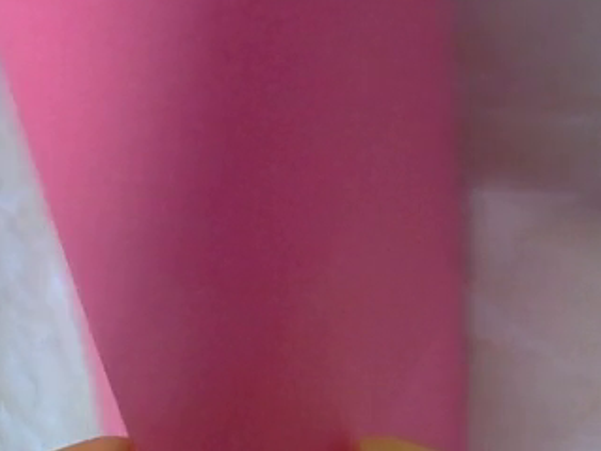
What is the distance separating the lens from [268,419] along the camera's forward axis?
0.292 feet

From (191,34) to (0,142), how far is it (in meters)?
0.171

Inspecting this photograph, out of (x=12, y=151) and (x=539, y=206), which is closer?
(x=539, y=206)

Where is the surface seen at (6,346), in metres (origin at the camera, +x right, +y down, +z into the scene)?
(-0.115, 0.047, 0.282)

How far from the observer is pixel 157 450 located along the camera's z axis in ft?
0.282

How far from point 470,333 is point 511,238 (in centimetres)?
2.1

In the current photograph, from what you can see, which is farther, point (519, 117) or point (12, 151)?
point (12, 151)

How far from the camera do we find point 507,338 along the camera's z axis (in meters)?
0.134

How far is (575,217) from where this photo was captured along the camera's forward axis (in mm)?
121

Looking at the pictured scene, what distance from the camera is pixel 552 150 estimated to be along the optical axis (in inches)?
4.73

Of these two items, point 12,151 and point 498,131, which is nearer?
point 498,131

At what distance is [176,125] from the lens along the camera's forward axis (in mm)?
102

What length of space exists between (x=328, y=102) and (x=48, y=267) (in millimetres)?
169

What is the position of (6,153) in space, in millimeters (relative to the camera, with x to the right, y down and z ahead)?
(-101, -24, 245)

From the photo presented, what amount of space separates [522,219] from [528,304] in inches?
0.59

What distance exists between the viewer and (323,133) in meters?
0.103

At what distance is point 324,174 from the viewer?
103 mm

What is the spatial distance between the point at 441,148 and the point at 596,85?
2.4cm

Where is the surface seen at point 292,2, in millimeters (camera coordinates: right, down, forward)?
(-1, -31, 101)

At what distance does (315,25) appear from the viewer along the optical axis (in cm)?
10.2
